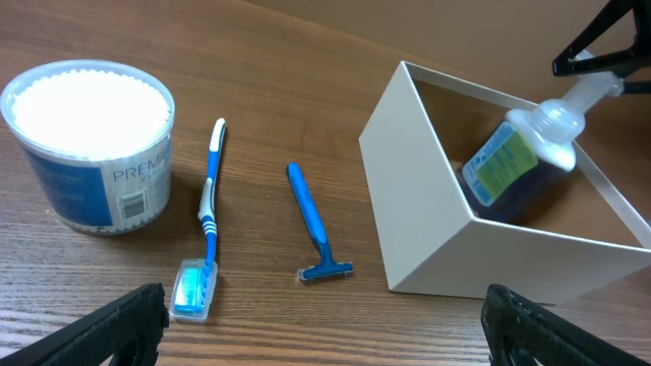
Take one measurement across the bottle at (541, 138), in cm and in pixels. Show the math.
True size ≈ 7.7 cm
Edge pixels: (515, 109), (570, 171)
Apparent size = √((570 − 515)² + (171 − 109)²) = 83 px
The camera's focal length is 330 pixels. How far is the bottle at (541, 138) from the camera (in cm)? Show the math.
Distance = focal length × true size ÷ apparent size = 330 × 7.7 ÷ 83 = 30.6 cm
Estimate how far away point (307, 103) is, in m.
0.398
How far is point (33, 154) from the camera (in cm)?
16.5
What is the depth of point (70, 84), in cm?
19.0
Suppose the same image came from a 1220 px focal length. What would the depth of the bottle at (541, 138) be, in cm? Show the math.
Distance = focal length × true size ÷ apparent size = 1220 × 7.7 ÷ 83 = 113.2 cm
